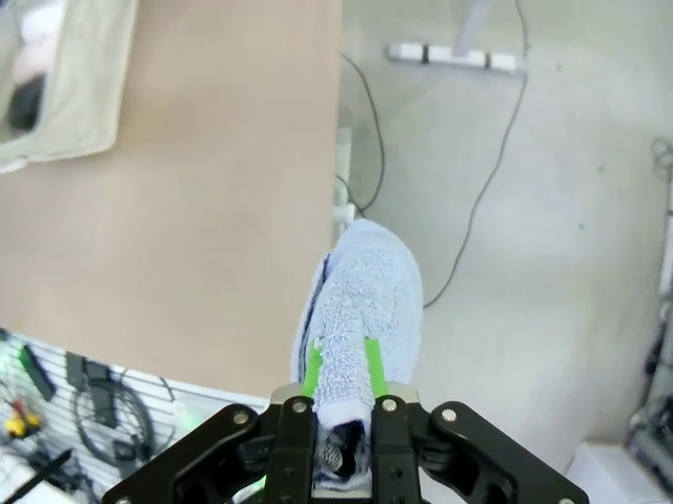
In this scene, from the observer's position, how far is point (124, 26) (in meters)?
0.421

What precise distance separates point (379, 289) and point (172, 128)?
411 millimetres

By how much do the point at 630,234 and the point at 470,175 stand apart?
2.367 feet

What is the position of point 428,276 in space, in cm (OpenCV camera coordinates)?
(32.1, 5.3, 131.4)

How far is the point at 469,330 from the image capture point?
1.314 m

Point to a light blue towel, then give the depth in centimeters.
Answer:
(363, 305), 15.6 centimeters

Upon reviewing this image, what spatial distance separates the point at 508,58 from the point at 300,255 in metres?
1.218

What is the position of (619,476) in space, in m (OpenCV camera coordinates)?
(1.079, 0.820, 0.988)

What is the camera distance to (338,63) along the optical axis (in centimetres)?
41.3

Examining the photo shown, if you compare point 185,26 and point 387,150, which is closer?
point 185,26

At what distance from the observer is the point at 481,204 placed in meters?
1.262

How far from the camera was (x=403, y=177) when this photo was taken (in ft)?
4.228

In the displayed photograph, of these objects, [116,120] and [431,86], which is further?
[431,86]

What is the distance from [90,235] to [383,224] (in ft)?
3.241

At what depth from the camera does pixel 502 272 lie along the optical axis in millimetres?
1277

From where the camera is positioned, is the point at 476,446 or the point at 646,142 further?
the point at 646,142

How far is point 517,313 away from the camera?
1283 mm

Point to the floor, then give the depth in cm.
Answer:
(493, 158), 123.8 cm

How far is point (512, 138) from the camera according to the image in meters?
1.219
